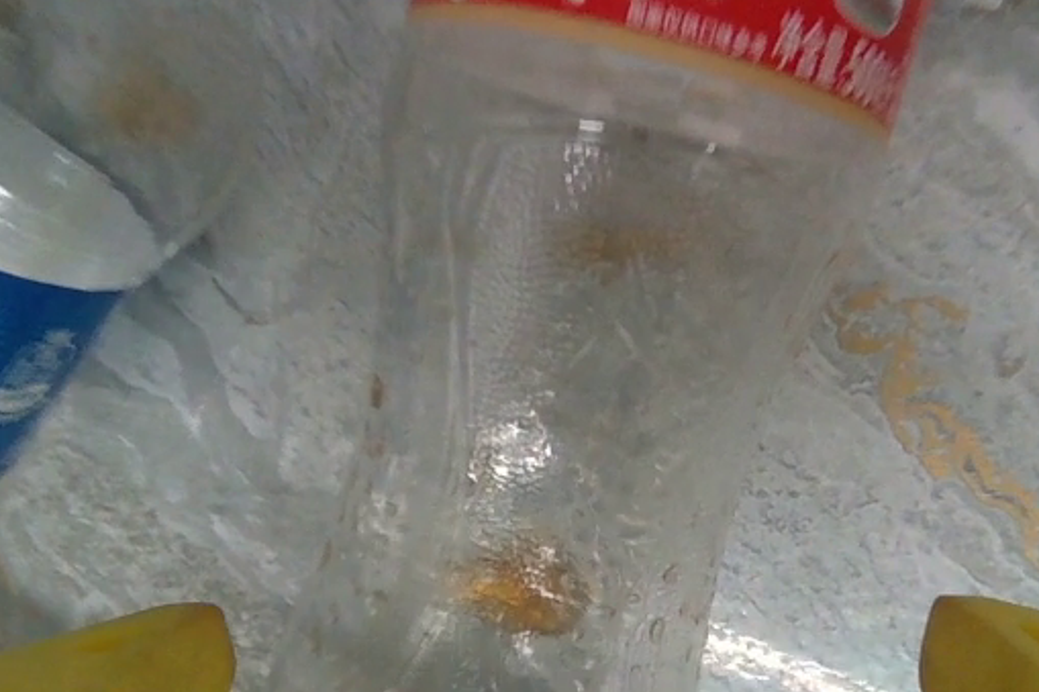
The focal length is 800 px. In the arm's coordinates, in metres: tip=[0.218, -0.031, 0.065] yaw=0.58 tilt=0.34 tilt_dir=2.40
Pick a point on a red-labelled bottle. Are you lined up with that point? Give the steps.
Red-labelled bottle: at (572, 409)
Where the gripper would land: (597, 506)
Offset right in the image ≈ -0.005 m
Offset up in the image ≈ 0.019 m
Image right, in the arm's axes = (cos(yaw), sin(yaw)) = (cos(0.58), sin(0.58)) = (0.836, 0.548)
Image up, in the arm's axes = (-sin(yaw), cos(yaw)) = (-0.548, 0.836)
Move = offset right × image right + offset up × image up = -0.005 × (0.836, 0.548) + 0.019 × (-0.548, 0.836) = (-0.015, 0.013) m
Target = tip + move = (0.218, -0.031) + (-0.015, 0.013) = (0.203, -0.018) m
Length of the move = √((-0.015)² + 0.013²) = 0.01985 m
Lined up (within 0.02 m)? 0.01985 < 0.02, so yes
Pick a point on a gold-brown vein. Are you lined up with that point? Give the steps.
Gold-brown vein: at (960, 437)
Where the gripper would land: (597, 506)
Offset right in the image ≈ 0.062 m
Offset up in the image ≈ 0.013 m
Image right, in the arm's axes = (cos(yaw), sin(yaw)) = (cos(0.58), sin(0.58)) = (0.836, 0.548)
Image up, in the arm's axes = (-sin(yaw), cos(yaw)) = (-0.548, 0.836)
Move = offset right × image right + offset up × image up = 0.062 × (0.836, 0.548) + 0.013 × (-0.548, 0.836) = (0.045, 0.045) m
Target = tip + move = (0.218, -0.031) + (0.045, 0.045) = (0.263, 0.014) m
Length of the move = √(0.045² + 0.045²) = 0.064 m
Lined up (within 0.02 m)? 0.064 ≥ 0.02, so no
